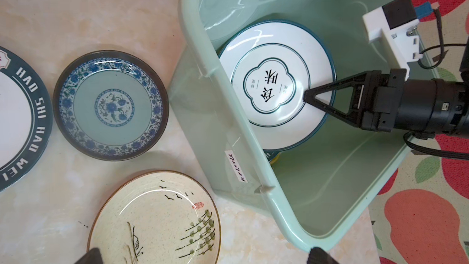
Where is the cream plate at x=155, y=234 relative to the plastic bin at x=327, y=177 in the image, left or right?
[a] right
[b] left
[b] left
If the robot picked up the plastic bin at x=327, y=177 and carried it over to the white plate at x=276, y=61, would it move up or down in the image?
[a] up
[b] down
[a] up
Keeping the white plate at x=276, y=61 where it is, which way must the cream plate at x=155, y=234 be moved to reach it, right or left?
[a] left
[b] right
[b] right
If someone slid the cream plate at x=155, y=234 over to the plastic bin at x=327, y=177, would it travel up or down in the frame?
[a] down
[b] up
[b] up
